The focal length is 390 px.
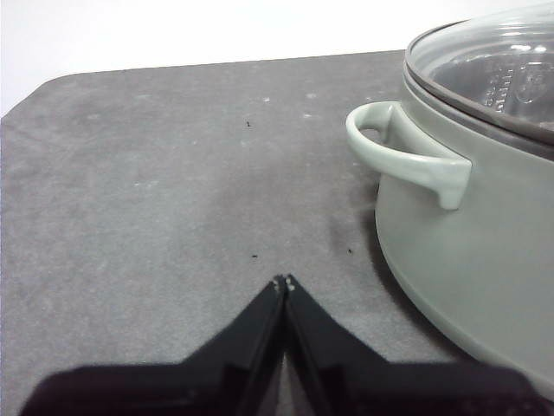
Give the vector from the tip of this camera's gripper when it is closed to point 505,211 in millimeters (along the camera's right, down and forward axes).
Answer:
(92, -25, 32)

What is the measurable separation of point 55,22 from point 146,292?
60.5 cm

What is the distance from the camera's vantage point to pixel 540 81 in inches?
11.43

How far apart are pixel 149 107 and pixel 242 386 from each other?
55.9 centimetres

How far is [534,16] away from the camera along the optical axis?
0.911 feet

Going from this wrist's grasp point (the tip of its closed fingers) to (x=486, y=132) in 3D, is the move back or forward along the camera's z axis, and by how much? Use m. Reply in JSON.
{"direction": "forward", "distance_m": 0.027}

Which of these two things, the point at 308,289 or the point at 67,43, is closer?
the point at 308,289

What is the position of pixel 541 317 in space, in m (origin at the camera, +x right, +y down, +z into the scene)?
(0.110, 0.046, 0.168)

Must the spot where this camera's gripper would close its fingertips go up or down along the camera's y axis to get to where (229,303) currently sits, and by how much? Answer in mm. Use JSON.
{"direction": "down", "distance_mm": 37}

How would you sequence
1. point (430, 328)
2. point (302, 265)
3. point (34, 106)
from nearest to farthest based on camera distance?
point (430, 328) < point (302, 265) < point (34, 106)

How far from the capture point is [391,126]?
0.702 feet

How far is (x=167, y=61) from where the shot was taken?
0.72 metres

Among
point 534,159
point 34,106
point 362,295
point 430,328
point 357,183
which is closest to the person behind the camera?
point 534,159

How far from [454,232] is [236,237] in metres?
0.18

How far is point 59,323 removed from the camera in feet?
0.85

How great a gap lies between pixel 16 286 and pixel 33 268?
0.02m

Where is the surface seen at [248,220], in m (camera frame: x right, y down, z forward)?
(-0.030, 0.010, 0.340)

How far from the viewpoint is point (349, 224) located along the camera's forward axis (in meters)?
0.33

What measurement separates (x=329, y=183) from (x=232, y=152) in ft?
0.41

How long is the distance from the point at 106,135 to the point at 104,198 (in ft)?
0.50

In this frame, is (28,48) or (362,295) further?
(28,48)

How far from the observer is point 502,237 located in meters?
0.17

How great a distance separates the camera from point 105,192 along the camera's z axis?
15.11 inches

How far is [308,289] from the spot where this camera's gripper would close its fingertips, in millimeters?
145

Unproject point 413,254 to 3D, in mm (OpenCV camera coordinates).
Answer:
(74, 26, 223)

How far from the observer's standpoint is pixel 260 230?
1.076 ft

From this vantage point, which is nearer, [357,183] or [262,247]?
[262,247]
